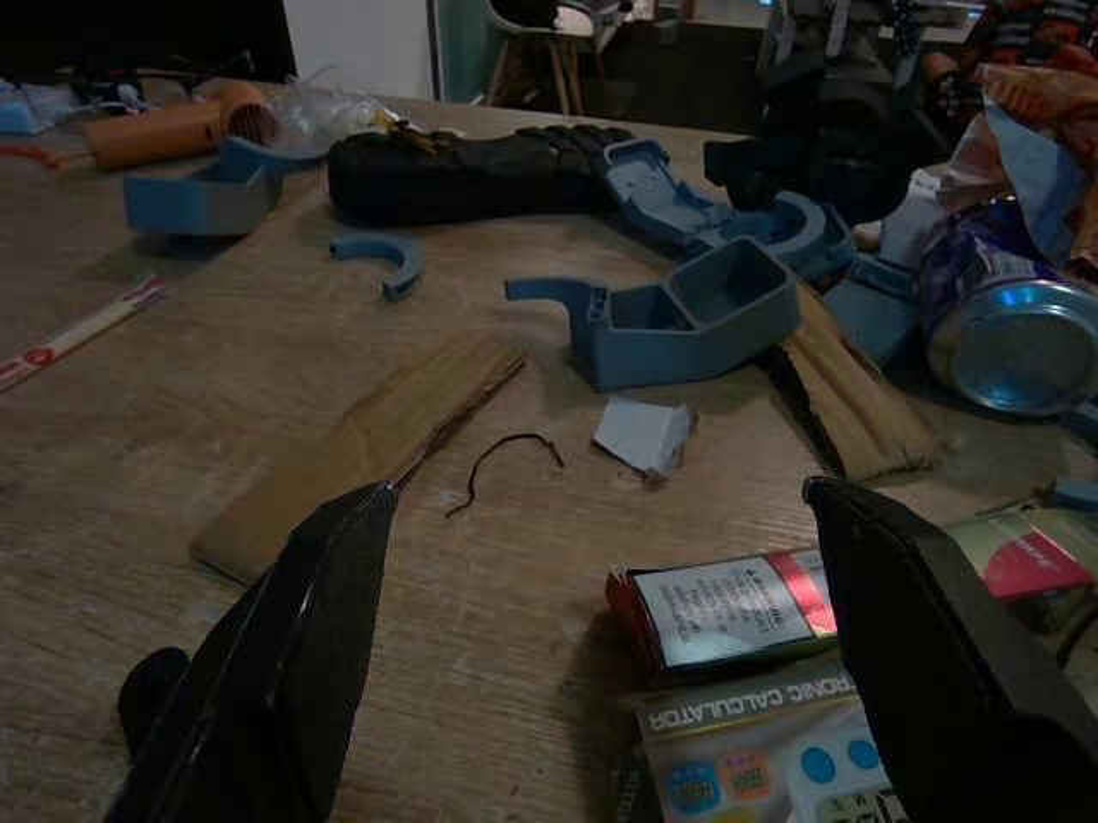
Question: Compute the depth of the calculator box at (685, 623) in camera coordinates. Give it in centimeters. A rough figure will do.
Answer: 19 cm

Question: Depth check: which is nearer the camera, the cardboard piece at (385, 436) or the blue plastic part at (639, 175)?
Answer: the cardboard piece

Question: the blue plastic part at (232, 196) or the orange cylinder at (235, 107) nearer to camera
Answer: the blue plastic part

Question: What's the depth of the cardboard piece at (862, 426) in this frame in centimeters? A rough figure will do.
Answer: 28 cm

